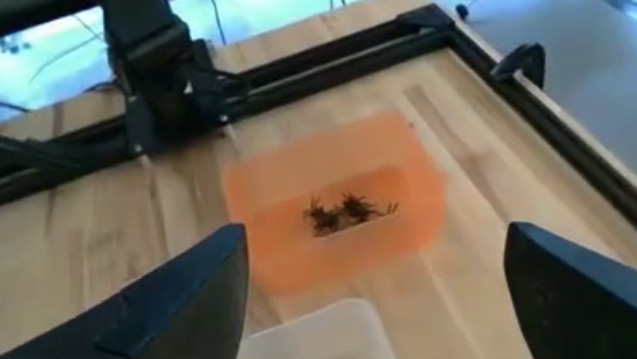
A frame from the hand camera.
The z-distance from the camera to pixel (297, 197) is 56.3 centimetres.
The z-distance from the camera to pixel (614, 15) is 211.1 centimetres.
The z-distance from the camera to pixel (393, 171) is 56.2 centimetres.
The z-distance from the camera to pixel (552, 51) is 202.5 centimetres.
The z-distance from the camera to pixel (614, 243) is 46.0 centimetres.
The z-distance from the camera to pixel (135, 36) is 55.9 centimetres.
